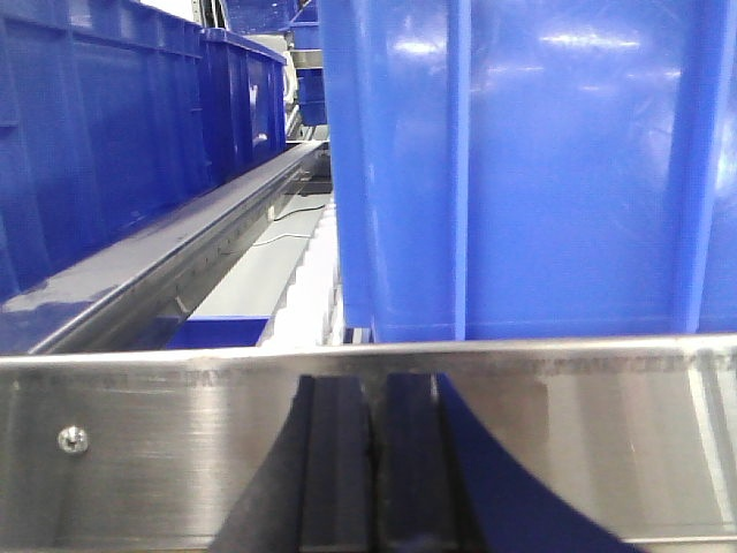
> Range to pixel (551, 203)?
18.9 cm
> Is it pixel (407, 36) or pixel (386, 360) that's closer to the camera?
Pixel (407, 36)
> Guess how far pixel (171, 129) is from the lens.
48.1 cm
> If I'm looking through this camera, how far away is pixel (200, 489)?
19.0 cm
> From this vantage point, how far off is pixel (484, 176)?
18.5 cm
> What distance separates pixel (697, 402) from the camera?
19.5 cm
